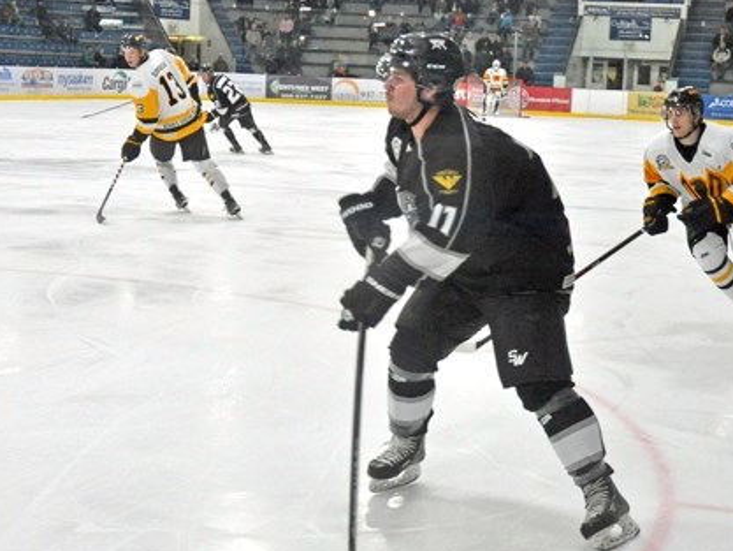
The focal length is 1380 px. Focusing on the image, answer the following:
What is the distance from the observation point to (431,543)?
2969mm

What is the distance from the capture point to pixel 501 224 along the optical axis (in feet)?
9.53

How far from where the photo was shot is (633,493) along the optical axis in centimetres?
337

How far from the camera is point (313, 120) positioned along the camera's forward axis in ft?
63.1

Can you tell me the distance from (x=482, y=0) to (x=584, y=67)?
10.7 m

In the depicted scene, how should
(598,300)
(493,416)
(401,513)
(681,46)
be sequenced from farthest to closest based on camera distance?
(681,46)
(598,300)
(493,416)
(401,513)

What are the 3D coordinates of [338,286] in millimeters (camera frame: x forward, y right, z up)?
(6374, -130, -50)

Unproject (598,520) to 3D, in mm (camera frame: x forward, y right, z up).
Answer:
(2927, 497, -523)

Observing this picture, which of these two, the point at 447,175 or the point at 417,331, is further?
the point at 417,331

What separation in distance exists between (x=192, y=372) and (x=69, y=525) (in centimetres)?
155

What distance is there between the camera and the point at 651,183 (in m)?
5.11

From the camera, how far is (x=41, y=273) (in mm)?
6283

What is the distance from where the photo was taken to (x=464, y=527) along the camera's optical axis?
3084 mm

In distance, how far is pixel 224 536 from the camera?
295cm

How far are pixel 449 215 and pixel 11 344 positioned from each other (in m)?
2.61

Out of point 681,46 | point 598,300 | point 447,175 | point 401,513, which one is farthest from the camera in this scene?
point 681,46

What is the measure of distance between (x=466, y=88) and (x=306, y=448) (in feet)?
3.58

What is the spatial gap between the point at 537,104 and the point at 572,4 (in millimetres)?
1878

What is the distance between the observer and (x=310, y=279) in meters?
6.38

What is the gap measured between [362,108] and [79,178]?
11.7 meters

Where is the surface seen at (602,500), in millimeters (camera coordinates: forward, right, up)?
(2951, 508, -485)

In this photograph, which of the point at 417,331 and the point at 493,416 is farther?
the point at 493,416

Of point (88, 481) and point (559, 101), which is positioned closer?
point (88, 481)
